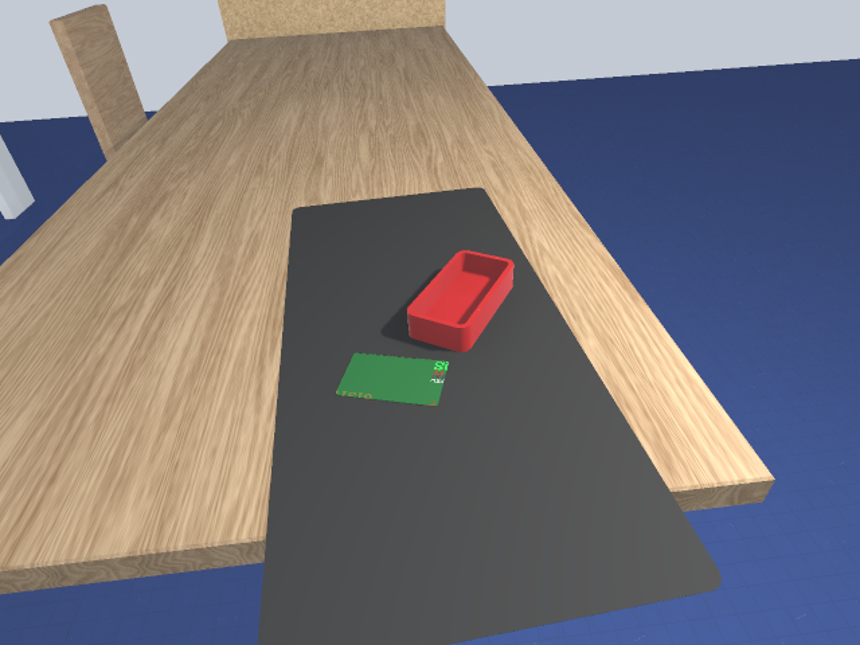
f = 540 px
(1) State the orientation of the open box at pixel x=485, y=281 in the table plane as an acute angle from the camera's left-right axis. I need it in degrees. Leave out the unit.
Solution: 63
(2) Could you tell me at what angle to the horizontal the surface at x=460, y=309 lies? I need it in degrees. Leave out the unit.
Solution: 0
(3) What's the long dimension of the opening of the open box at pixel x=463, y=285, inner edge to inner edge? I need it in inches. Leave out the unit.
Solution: 4.5
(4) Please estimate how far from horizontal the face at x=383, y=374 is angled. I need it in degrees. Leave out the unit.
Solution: 0
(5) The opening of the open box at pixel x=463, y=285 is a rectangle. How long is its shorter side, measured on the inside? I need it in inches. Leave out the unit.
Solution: 2.1
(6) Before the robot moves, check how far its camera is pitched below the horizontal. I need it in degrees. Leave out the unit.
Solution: 37
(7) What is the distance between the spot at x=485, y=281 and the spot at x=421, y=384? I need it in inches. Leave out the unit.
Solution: 6.3
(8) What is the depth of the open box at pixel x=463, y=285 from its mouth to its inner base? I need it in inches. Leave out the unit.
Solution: 0.9
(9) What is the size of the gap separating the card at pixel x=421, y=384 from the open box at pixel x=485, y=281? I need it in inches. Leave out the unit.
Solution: 0.7
